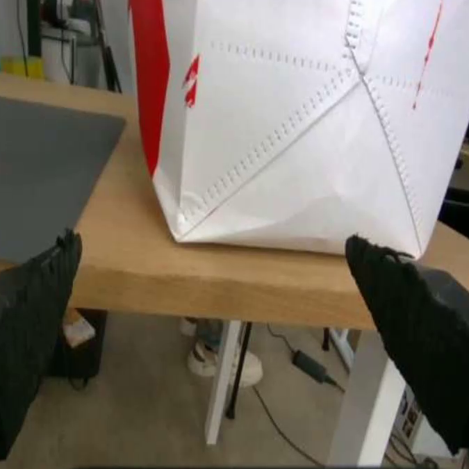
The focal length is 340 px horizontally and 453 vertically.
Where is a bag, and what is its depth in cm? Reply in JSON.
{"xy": [301, 121], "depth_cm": 20.4}
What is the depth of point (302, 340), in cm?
158.7
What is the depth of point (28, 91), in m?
0.598
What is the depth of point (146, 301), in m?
0.193
